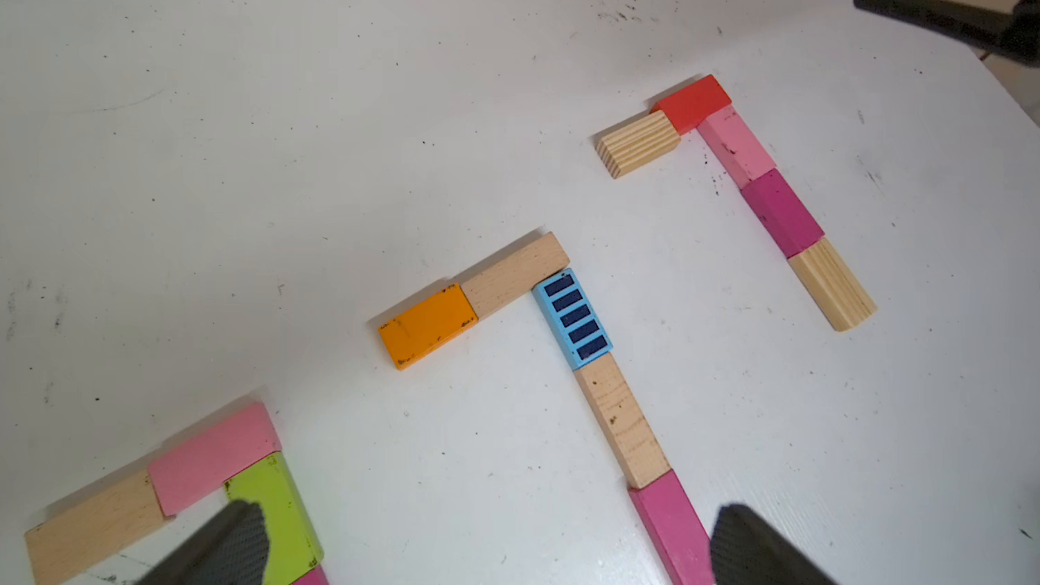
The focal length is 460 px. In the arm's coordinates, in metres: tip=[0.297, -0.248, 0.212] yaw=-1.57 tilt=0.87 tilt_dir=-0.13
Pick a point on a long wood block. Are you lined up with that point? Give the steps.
Long wood block: at (116, 517)
Spot straight below the gripper: (444, 486)
Error right in the picture ≈ -0.170 m
Error up in the picture ≈ -0.012 m
Picture right, in the arm's axes = (cos(yaw), sin(yaw)) = (cos(-1.57), sin(-1.57)) = (0.001, -1.000)
Picture up, in the arm's axes = (-sin(yaw), cos(yaw)) = (1.000, 0.001)
Move = error right * picture right + error up * picture up = -0.170 * (0.001, -1.000) + (-0.012) * (1.000, 0.001) = (-0.012, 0.170) m
Target = tip + move = (0.297, -0.248) + (-0.012, 0.170) = (0.285, -0.078) m
Distance to move = sqrt((-0.012)^2 + 0.170^2) = 0.170 m
Lined up (within 0.02 m)? 0.170 >= 0.02, so no
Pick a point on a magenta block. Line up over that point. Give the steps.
Magenta block: at (680, 540)
Spot straight below the gripper: (444, 486)
Error right in the picture ≈ 0.136 m
Error up in the picture ≈ -0.027 m
Picture right, in the arm's axes = (cos(yaw), sin(yaw)) = (cos(-1.57), sin(-1.57)) = (0.001, -1.000)
Picture up, in the arm's axes = (-sin(yaw), cos(yaw)) = (1.000, 0.001)
Move = error right * picture right + error up * picture up = 0.136 * (0.001, -1.000) + (-0.027) * (1.000, 0.001) = (-0.027, -0.136) m
Target = tip + move = (0.297, -0.248) + (-0.027, -0.136) = (0.270, -0.384) m
Distance to move = sqrt((-0.027)^2 + (-0.136)^2) = 0.139 m
Lined up already (within 0.02 m)? 0.139 >= 0.02, so no
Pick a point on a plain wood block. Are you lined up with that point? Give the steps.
Plain wood block: at (523, 269)
Spot straight below the gripper: (444, 486)
Error right in the picture ≈ 0.046 m
Error up in the picture ≈ 0.124 m
Picture right, in the arm's axes = (cos(yaw), sin(yaw)) = (cos(-1.57), sin(-1.57)) = (0.001, -1.000)
Picture up, in the arm's axes = (-sin(yaw), cos(yaw)) = (1.000, 0.001)
Move = error right * picture right + error up * picture up = 0.046 * (0.001, -1.000) + 0.124 * (1.000, 0.001) = (0.124, -0.046) m
Target = tip + move = (0.297, -0.248) + (0.124, -0.046) = (0.421, -0.294) m
Distance to move = sqrt(0.124^2 + (-0.046)^2) = 0.132 m
Lined up (within 0.02 m)? 0.132 >= 0.02, so no
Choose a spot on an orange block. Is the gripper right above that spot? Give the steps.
Orange block: at (440, 318)
Spot straight below the gripper: (444, 486)
Error right in the picture ≈ -0.007 m
Error up in the picture ≈ 0.091 m
Picture right, in the arm's axes = (cos(yaw), sin(yaw)) = (cos(-1.57), sin(-1.57)) = (0.001, -1.000)
Picture up, in the arm's axes = (-sin(yaw), cos(yaw)) = (1.000, 0.001)
Move = error right * picture right + error up * picture up = -0.007 * (0.001, -1.000) + 0.091 * (1.000, 0.001) = (0.091, 0.007) m
Target = tip + move = (0.297, -0.248) + (0.091, 0.007) = (0.388, -0.241) m
Distance to move = sqrt(0.091^2 + 0.007^2) = 0.091 m
Lined up (within 0.02 m)? 0.091 >= 0.02, so no
